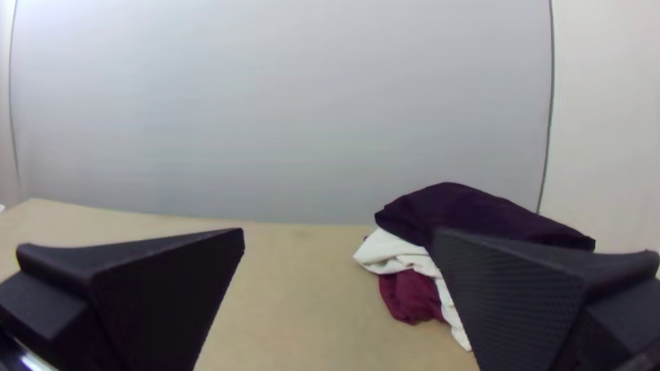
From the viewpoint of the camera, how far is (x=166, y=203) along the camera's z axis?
28.69 inches

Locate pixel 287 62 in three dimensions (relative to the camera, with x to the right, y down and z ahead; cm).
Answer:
(-9.4, -26.5, 61.6)

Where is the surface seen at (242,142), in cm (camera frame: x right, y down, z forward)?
(-20.2, -9.5, 67.5)

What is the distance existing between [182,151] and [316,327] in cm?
55.7

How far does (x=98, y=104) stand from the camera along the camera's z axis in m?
0.652

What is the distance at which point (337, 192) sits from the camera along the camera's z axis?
70.4 cm

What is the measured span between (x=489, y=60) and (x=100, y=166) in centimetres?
107.9

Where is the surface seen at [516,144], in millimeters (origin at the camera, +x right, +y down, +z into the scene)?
(467, -94, 653)

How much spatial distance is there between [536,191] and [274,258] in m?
0.692

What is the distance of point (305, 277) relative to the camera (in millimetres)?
425

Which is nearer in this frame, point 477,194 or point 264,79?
point 477,194

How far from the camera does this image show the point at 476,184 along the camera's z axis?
689 mm

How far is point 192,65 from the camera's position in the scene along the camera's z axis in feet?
2.042

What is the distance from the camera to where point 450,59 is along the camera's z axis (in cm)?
59.9

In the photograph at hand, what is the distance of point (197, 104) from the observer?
0.650 metres

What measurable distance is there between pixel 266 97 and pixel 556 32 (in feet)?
2.499

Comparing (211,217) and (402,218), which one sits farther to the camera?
(211,217)

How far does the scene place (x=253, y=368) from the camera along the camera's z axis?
262 mm

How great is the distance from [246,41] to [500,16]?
0.600 m

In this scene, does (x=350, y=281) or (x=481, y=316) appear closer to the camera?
(x=481, y=316)

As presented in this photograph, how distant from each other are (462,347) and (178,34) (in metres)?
0.804

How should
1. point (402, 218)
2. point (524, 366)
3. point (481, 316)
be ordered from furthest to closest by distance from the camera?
point (402, 218)
point (481, 316)
point (524, 366)

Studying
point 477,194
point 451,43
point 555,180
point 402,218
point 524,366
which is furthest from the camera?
point 555,180
